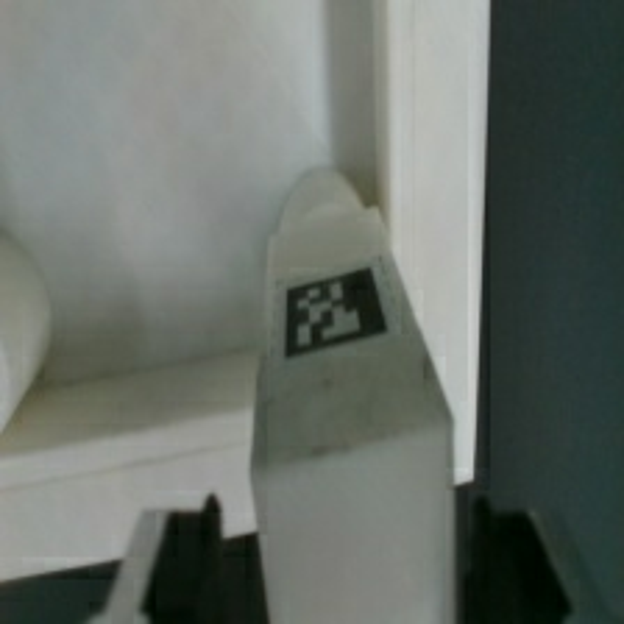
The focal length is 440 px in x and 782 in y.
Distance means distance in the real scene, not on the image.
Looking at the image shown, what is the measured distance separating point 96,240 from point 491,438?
0.16m

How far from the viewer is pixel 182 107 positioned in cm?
14.8

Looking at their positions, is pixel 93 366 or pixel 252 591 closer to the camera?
pixel 93 366

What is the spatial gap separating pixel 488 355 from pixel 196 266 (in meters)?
0.12

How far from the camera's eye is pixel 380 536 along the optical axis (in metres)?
0.07

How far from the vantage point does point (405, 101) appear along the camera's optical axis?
0.12 m

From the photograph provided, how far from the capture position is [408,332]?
8.2cm

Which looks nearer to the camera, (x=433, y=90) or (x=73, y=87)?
(x=433, y=90)

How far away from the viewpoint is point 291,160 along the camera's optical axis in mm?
154

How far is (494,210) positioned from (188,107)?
0.365 ft

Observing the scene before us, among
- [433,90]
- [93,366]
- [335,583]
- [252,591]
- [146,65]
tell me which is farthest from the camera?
[252,591]

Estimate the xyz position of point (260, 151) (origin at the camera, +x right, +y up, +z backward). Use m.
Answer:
(-0.020, 0.030, -0.153)

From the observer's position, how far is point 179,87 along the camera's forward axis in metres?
0.15

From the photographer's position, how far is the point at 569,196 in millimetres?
163

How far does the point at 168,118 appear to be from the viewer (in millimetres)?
149

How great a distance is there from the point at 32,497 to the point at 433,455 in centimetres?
14.2

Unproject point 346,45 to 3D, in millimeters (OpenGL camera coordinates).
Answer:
(10, 49, -146)

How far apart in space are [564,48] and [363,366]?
0.12 meters

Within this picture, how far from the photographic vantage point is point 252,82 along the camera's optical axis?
0.15 m

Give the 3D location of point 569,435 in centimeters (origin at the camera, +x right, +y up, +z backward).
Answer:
(10.7, -3.1, -18.8)

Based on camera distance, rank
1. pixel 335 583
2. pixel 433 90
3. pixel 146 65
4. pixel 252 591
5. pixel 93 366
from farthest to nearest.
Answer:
pixel 252 591 > pixel 93 366 > pixel 146 65 > pixel 433 90 > pixel 335 583

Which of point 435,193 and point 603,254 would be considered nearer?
point 435,193

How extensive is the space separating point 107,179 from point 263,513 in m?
0.11
